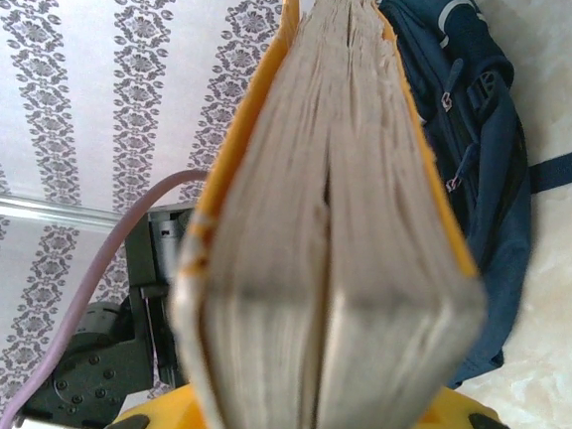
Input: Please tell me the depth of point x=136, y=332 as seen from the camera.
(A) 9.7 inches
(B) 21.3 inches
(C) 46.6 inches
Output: A
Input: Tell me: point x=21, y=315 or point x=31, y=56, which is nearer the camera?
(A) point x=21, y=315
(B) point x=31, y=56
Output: B
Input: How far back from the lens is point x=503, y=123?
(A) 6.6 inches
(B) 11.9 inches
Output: B
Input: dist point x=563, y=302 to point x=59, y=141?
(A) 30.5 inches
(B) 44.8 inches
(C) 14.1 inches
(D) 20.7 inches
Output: A
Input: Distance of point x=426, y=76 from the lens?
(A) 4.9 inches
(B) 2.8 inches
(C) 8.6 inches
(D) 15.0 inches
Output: D
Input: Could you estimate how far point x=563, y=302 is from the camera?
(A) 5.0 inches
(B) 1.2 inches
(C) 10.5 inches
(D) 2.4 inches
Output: C
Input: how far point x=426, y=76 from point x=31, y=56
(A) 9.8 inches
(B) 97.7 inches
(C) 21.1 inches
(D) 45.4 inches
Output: C
